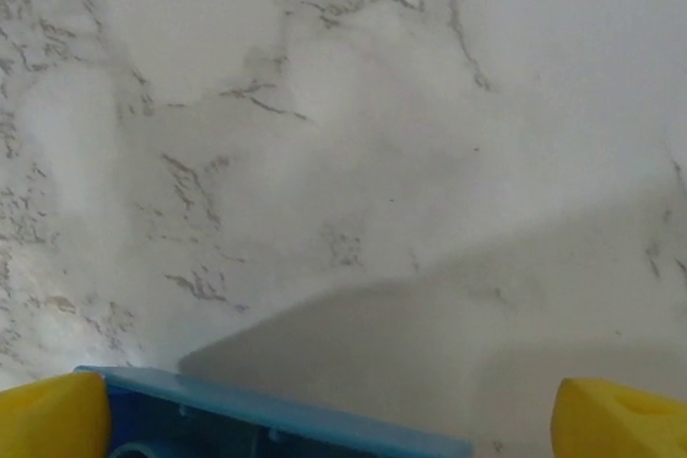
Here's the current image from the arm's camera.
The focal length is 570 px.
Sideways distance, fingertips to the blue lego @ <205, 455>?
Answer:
2.1 cm to the left
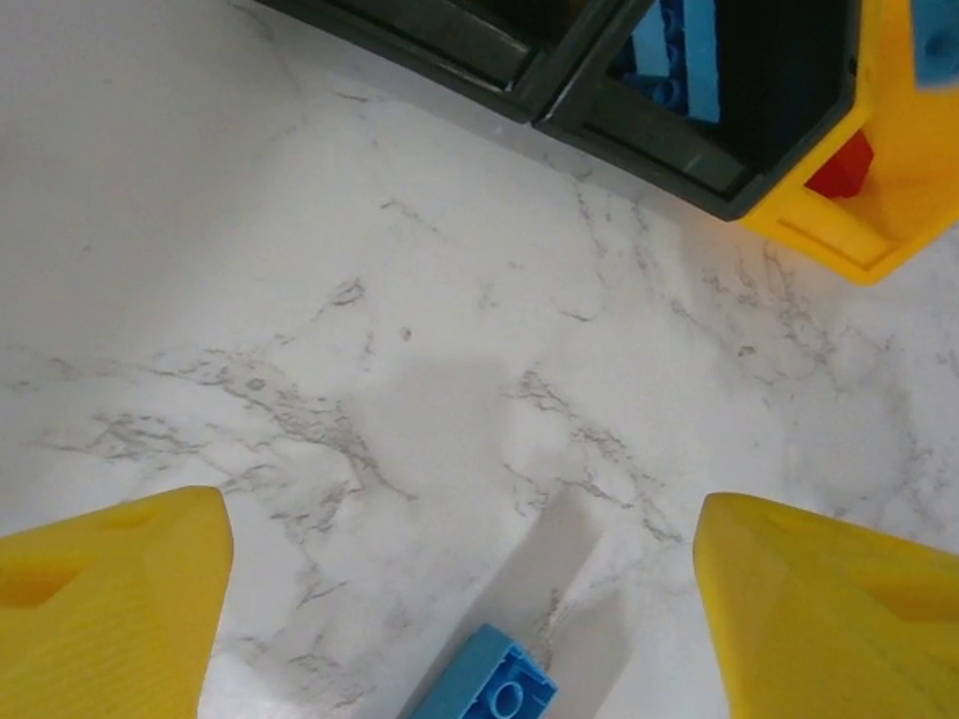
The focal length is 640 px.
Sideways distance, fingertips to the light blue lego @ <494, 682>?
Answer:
1.1 cm to the right
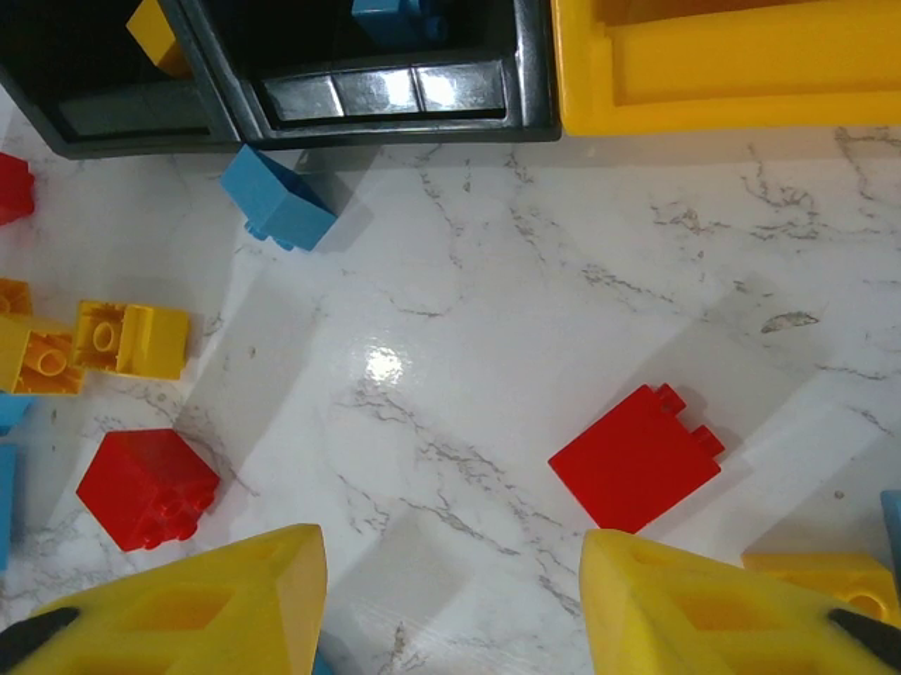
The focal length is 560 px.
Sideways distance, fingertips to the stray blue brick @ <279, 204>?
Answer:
6.5 cm to the left
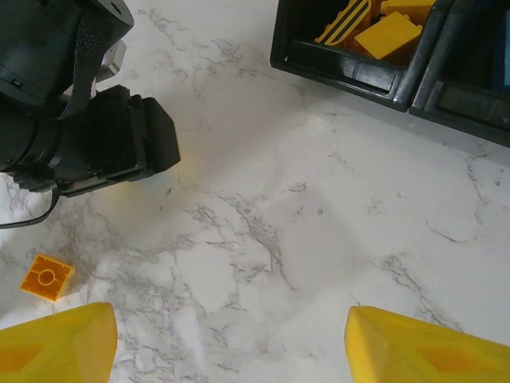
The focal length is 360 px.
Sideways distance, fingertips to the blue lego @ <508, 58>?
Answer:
18.0 cm to the right
